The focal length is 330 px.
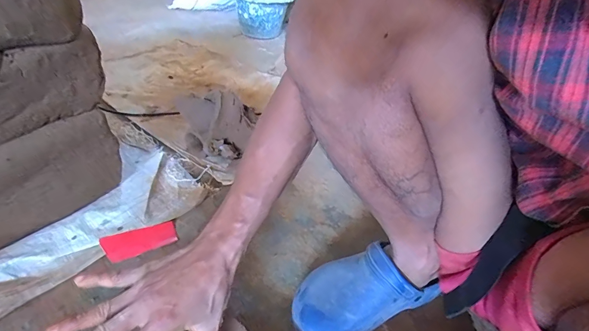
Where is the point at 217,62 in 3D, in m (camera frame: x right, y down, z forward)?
(-0.258, -0.345, 1.093)

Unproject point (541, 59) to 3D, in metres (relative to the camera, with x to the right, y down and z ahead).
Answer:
(0.140, -0.060, 0.186)

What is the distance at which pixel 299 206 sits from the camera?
24.94 inches

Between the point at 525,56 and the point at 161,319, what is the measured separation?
365mm

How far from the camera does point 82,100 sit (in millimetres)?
484

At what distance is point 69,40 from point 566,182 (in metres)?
0.547

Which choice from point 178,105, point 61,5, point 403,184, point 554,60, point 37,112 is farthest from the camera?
point 178,105

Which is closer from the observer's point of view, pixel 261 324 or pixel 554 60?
pixel 554 60

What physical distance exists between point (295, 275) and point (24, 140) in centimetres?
43.1

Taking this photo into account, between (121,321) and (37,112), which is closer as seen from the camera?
(121,321)

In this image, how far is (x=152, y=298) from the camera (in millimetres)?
330

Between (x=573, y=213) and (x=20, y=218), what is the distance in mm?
661

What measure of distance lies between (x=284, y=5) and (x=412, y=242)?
1.128m

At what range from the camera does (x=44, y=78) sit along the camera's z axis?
41.8 cm

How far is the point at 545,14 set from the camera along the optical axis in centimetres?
17.6

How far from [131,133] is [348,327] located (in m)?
0.606

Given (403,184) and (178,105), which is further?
(178,105)

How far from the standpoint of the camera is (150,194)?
0.594 m

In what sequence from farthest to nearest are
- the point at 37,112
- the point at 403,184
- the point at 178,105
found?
the point at 178,105 → the point at 37,112 → the point at 403,184

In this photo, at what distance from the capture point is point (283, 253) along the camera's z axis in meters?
0.551

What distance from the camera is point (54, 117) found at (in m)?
0.466

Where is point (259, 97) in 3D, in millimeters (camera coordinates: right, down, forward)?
(-97, -188, 906)

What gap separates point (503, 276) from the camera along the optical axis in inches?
12.29
